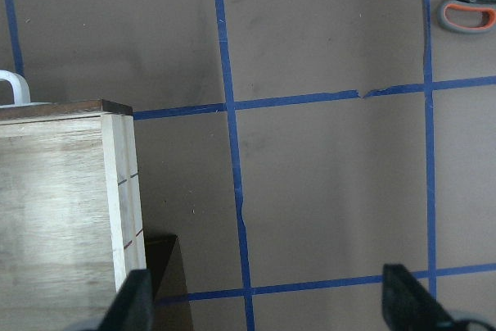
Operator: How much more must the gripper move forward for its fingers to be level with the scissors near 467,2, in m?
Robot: 0.301 m
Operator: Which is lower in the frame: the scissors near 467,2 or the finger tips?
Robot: the finger tips
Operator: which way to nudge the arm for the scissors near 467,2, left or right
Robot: right
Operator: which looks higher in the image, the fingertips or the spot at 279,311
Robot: the fingertips
